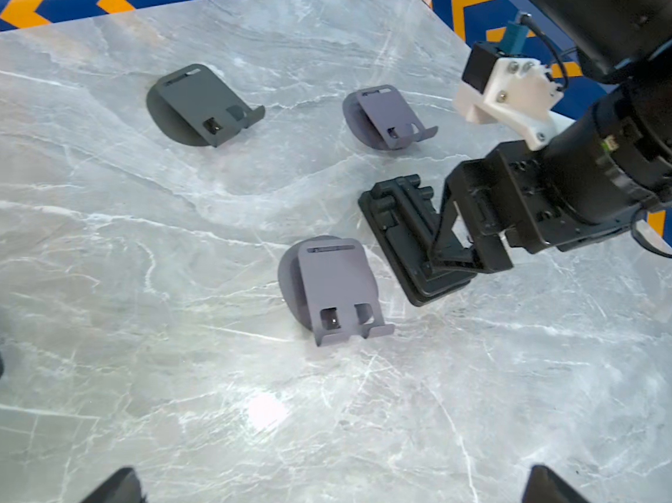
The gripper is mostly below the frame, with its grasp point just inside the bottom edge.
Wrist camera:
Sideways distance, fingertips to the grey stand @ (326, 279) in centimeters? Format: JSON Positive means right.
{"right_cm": -0.7}

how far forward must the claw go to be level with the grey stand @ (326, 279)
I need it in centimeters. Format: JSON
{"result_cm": 20.5}

